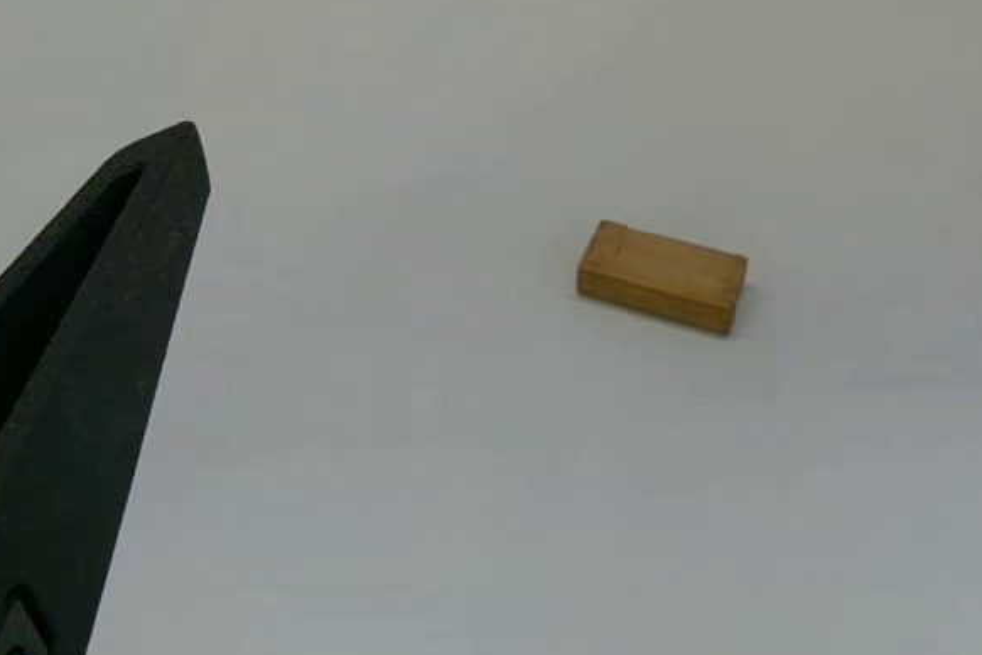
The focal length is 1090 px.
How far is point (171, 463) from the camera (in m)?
0.337
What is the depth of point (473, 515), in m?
0.321
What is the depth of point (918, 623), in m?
0.295
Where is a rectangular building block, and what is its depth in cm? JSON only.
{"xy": [658, 274], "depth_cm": 37.2}
